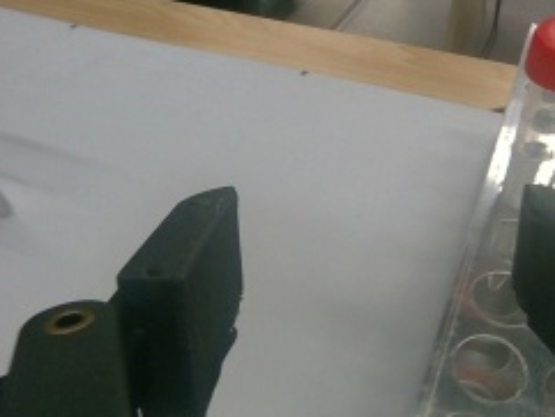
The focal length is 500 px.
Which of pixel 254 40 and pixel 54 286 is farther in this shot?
pixel 254 40

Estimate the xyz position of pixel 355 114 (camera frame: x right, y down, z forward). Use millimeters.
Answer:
(51, -61, 323)

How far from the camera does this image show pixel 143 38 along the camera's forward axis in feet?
1.48

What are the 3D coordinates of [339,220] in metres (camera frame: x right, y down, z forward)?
(0.033, 0.006, 0.261)

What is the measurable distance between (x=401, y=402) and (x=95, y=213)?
0.18 m

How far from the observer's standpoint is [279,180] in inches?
11.23

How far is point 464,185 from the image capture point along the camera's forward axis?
0.27m

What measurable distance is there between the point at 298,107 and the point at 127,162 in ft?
0.36

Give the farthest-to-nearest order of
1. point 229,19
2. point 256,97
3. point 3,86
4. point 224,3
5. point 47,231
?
1. point 224,3
2. point 229,19
3. point 3,86
4. point 256,97
5. point 47,231

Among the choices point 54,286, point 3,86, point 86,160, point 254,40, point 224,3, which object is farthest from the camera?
point 224,3

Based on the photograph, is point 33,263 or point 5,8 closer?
point 33,263

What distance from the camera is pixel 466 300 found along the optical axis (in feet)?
0.45

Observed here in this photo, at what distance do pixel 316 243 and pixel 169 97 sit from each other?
0.530 ft

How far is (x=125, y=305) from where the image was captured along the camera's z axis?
2.96 inches

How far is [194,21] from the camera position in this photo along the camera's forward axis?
0.47 metres

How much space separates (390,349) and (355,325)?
1.8 centimetres

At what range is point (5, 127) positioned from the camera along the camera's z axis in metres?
0.34

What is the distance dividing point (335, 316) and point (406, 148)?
0.410ft

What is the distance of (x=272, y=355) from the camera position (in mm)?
211

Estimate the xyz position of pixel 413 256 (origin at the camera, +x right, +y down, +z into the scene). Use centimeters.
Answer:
(6.7, 2.4, 24.0)

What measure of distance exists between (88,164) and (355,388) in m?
0.20

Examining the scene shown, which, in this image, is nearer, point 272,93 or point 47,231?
point 47,231

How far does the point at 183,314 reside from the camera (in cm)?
7.4
